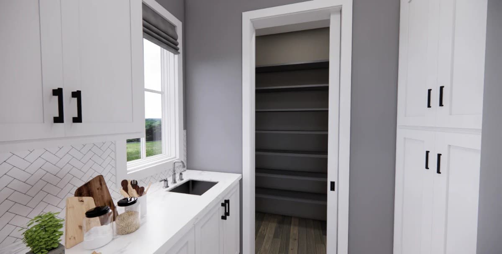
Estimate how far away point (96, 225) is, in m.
0.773
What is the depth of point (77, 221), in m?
0.779
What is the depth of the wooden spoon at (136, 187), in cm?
104.4
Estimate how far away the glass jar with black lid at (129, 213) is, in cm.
89.8
